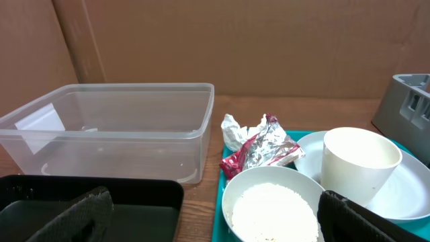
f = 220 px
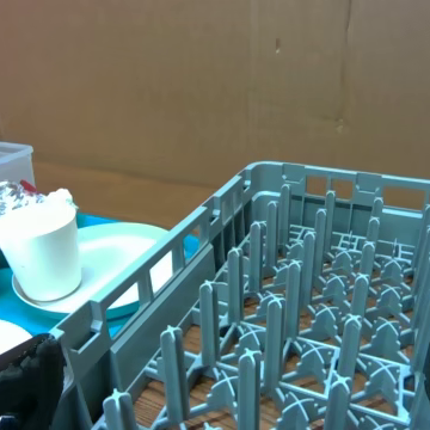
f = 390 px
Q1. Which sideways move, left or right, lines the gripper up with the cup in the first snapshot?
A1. right

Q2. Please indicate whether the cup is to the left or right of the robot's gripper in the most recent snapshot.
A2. left

